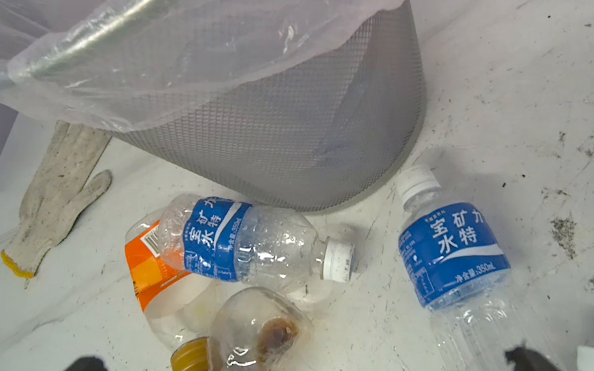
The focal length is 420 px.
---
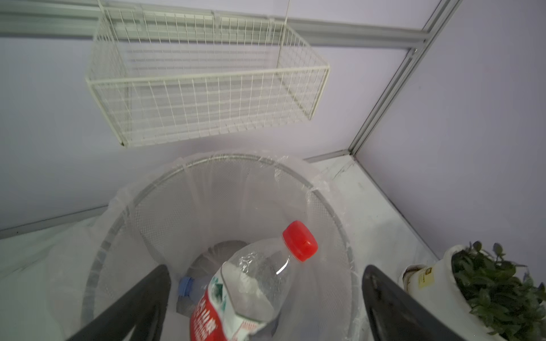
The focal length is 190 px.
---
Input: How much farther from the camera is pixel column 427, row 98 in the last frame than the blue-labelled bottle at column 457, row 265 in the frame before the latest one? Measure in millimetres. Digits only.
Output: 272
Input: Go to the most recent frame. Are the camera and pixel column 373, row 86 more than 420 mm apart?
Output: yes
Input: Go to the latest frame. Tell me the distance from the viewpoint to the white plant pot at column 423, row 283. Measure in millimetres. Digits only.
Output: 437
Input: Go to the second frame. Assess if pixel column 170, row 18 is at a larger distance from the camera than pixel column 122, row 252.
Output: yes
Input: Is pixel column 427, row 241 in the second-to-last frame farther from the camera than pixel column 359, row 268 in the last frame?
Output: yes
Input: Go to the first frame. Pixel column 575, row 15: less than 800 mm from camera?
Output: yes
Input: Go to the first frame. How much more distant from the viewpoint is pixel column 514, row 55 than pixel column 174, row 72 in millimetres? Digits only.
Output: 193
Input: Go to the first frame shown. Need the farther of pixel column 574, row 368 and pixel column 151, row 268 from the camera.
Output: pixel column 151, row 268
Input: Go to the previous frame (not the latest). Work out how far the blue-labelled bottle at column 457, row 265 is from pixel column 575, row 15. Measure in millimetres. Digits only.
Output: 240
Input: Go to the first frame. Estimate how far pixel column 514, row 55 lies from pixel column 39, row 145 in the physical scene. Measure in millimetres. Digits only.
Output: 636
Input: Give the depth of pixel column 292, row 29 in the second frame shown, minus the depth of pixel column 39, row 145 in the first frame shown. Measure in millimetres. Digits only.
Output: -298
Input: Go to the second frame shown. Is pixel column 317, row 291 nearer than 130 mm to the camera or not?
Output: no
